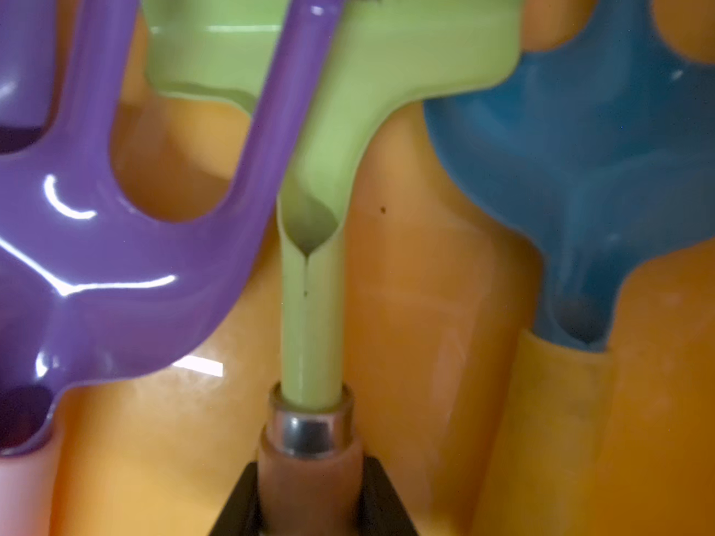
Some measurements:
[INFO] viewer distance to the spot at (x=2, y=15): 55 mm
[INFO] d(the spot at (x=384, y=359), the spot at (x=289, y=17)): 69 mm
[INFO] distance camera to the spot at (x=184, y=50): 63 mm
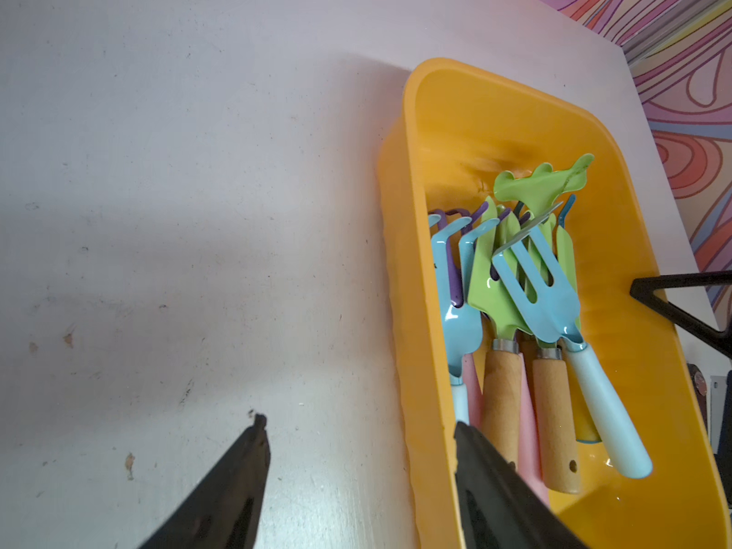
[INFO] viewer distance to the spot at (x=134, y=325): 153 mm
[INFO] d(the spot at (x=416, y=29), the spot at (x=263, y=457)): 370 mm
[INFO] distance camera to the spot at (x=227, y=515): 68 mm
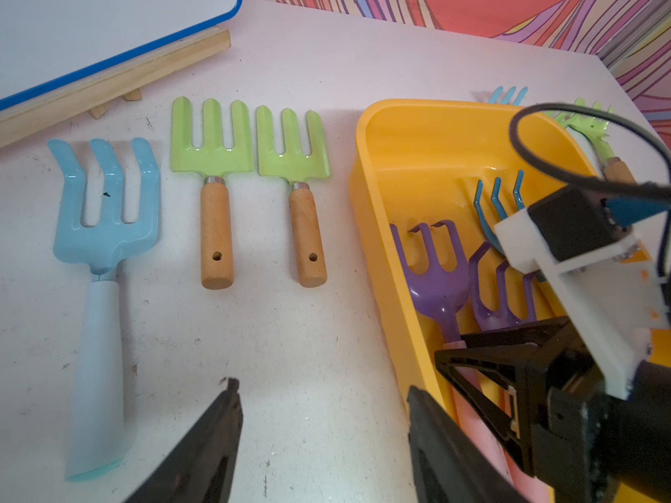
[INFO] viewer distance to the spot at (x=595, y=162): 432 mm
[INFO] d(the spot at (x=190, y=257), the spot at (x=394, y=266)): 153 mm
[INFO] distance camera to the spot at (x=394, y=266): 182 mm
